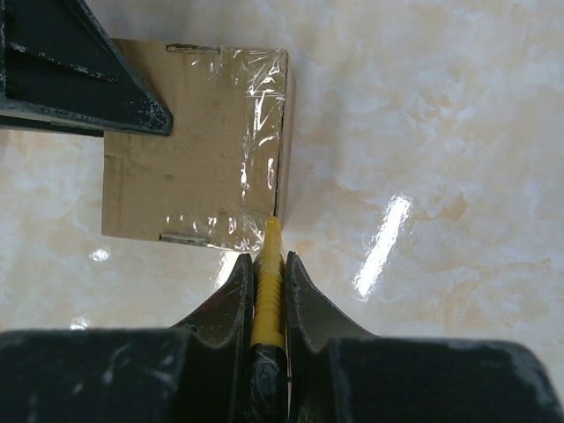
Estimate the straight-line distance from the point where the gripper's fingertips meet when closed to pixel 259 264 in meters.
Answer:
0.018

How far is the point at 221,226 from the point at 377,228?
118mm

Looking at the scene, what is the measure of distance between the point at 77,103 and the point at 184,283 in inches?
6.14

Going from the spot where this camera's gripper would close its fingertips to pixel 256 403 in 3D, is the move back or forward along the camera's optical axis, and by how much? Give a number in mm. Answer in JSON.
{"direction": "back", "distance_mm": 69}

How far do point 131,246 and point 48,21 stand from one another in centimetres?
16.4

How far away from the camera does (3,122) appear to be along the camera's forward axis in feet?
0.584

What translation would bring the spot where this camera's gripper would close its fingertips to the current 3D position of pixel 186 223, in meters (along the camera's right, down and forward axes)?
(-0.051, -0.015, 0.050)

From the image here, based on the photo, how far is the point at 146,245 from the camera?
267 mm

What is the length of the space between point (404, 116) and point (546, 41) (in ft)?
0.330

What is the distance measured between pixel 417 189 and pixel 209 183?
147mm

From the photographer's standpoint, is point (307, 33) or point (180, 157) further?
point (307, 33)

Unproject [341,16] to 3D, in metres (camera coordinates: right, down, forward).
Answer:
(0.040, -0.132, 0.228)

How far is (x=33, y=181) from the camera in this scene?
264 millimetres

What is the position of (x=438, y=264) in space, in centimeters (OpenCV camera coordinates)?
(11.6, 3.7, 25.5)

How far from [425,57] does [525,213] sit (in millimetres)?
131

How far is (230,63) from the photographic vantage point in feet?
0.597

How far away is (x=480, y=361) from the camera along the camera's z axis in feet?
0.106

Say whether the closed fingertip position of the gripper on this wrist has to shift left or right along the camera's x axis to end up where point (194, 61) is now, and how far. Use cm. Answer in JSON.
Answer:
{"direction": "left", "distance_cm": 4.3}

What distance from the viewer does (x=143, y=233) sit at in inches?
7.95

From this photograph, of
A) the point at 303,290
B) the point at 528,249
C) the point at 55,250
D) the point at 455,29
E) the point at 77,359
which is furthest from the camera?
the point at 55,250

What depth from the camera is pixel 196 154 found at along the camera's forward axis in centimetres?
19.2

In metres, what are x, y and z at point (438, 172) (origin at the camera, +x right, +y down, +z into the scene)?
(0.110, -0.030, 0.243)

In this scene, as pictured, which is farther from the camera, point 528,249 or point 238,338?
point 528,249

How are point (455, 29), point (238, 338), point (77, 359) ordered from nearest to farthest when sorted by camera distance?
point (77, 359)
point (238, 338)
point (455, 29)

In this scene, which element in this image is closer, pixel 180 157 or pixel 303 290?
pixel 303 290

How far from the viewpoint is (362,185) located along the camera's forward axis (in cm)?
24.8

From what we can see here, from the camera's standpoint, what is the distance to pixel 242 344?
7.9cm
